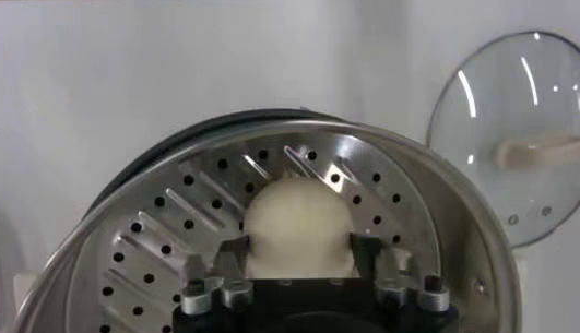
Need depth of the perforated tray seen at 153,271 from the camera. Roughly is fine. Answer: The depth is 24 centimetres.
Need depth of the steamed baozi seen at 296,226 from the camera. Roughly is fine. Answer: The depth is 23 centimetres.
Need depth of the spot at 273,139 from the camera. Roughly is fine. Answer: The depth is 24 centimetres.
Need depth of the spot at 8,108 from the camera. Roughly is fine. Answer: The depth is 33 centimetres.
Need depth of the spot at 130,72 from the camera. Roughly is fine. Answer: The depth is 35 centimetres.
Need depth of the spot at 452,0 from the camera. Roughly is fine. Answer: The depth is 42 centimetres.
